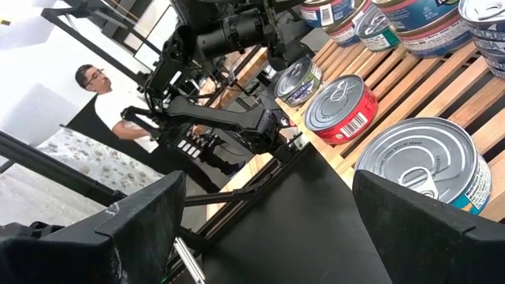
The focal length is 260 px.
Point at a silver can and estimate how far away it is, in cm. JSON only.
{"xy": [422, 158], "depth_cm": 18.6}
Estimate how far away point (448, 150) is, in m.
0.175
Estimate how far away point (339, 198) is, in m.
0.484
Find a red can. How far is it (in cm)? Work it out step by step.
Location: (341, 108)
Endpoints: (315, 133), (368, 87)
Size in pixels = sqrt((368 - 315)**2 + (133 - 87)**2) = 70 px
True size ~ 7.7 cm
Depth = focal length * true size / size in pixels = 260 * 7.7 / 70 = 28.6 cm
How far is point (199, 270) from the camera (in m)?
0.670
